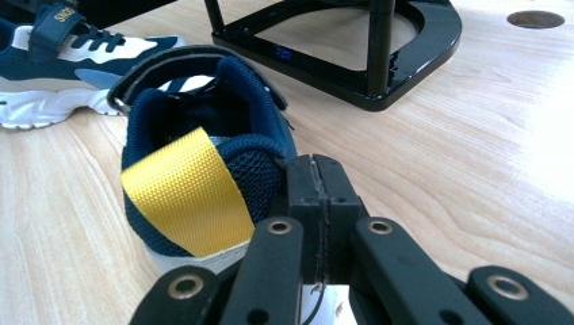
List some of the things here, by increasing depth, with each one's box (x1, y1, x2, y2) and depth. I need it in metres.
- blue sneaker: [108, 46, 296, 272]; 0.108 m
- black metal stand: [204, 0, 462, 111]; 0.252 m
- blue sneaker: [0, 4, 184, 129]; 0.265 m

